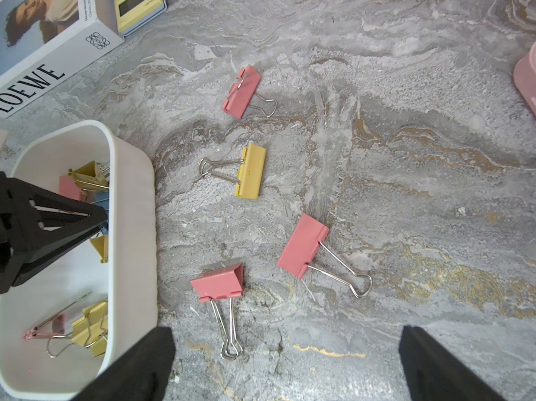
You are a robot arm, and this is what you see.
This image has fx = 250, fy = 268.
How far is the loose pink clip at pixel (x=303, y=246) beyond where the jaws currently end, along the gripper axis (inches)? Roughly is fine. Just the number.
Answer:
5
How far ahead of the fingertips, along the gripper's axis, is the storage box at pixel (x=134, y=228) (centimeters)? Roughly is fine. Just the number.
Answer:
15
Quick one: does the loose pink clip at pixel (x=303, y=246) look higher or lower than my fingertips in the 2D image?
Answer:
higher
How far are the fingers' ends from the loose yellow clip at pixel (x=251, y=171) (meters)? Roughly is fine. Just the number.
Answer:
0.18
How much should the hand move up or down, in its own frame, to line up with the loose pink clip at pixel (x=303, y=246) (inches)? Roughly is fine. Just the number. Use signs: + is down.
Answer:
2
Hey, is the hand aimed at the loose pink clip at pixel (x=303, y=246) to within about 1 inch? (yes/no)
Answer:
no
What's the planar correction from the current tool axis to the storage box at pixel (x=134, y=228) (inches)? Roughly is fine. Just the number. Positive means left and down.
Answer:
6, 2
